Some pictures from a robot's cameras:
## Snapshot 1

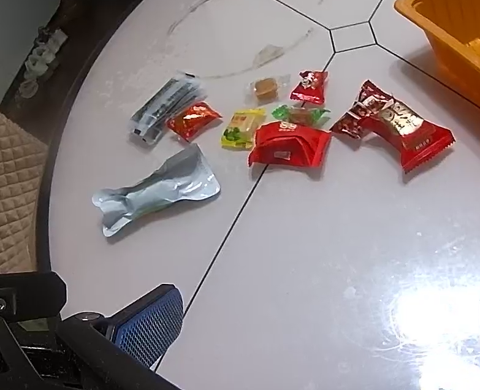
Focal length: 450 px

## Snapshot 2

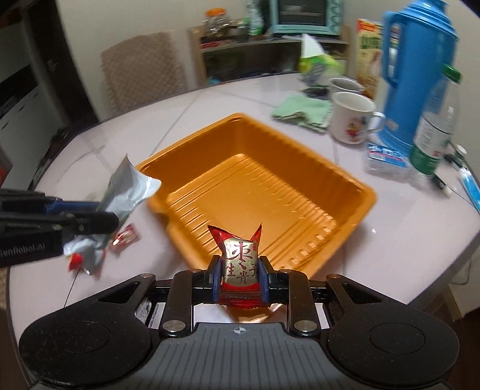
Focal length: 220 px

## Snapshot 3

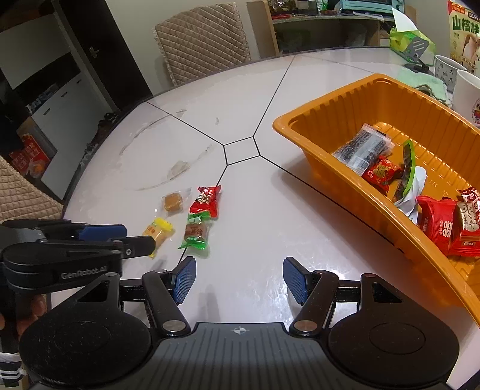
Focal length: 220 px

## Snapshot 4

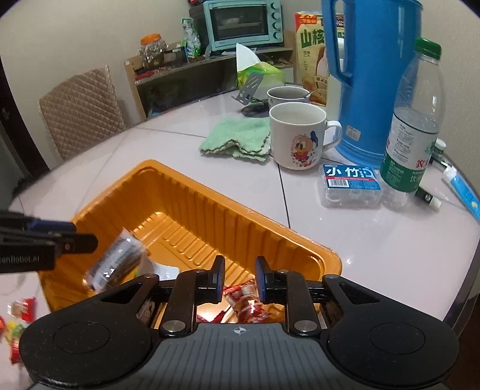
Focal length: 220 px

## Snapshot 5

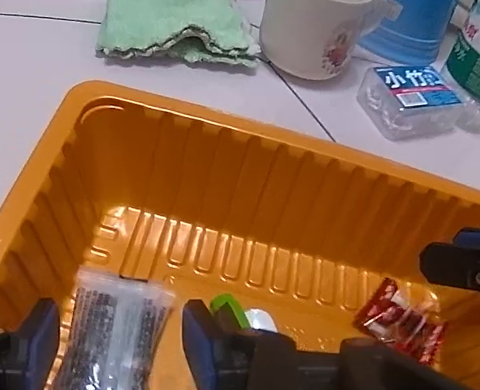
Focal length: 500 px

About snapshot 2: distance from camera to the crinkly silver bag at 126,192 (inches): 7.1
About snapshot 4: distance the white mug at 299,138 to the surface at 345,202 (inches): 4.2
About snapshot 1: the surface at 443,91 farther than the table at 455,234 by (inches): 3.1
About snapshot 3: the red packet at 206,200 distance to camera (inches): 9.6
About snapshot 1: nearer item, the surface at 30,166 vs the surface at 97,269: surface at 97,269
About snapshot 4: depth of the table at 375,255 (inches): 8.9
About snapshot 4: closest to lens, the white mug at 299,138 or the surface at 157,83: white mug at 299,138
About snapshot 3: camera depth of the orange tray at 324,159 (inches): 6.5
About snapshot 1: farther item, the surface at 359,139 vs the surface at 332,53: surface at 332,53
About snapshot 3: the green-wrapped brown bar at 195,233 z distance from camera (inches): 8.7
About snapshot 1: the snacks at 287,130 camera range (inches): 14.7
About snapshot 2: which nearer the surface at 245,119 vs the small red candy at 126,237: small red candy at 126,237
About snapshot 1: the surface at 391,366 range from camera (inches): 10.4
